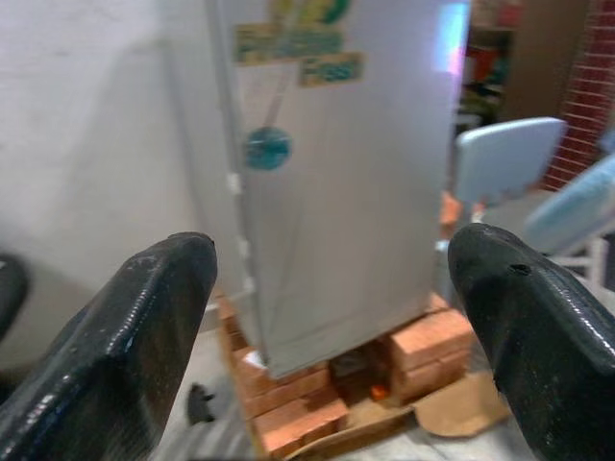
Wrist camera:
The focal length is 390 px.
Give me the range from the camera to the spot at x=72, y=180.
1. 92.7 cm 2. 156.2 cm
1

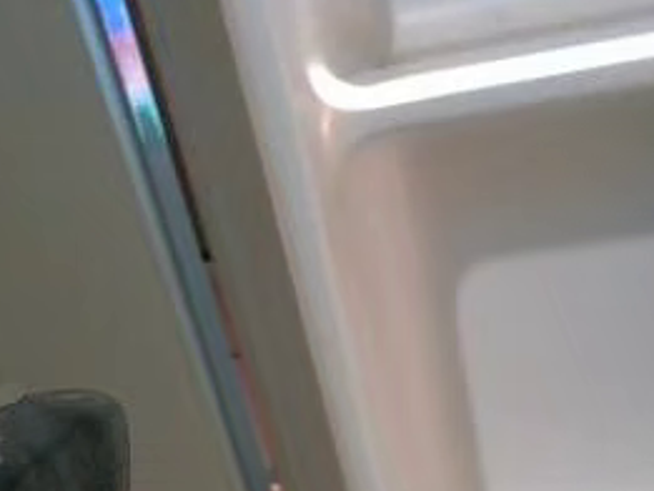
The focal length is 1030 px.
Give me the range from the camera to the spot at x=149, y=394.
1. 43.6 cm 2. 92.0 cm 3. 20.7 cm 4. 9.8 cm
1

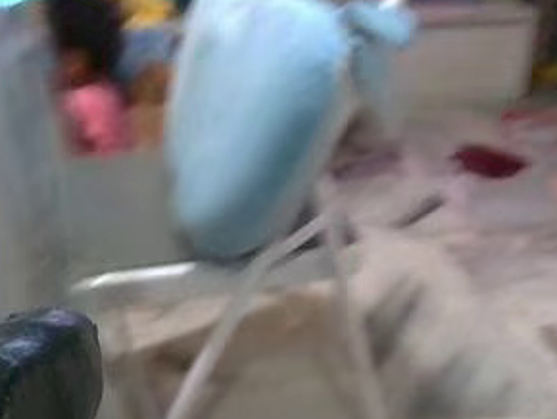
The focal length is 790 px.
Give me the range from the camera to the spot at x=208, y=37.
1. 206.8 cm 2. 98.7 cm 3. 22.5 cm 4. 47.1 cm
2

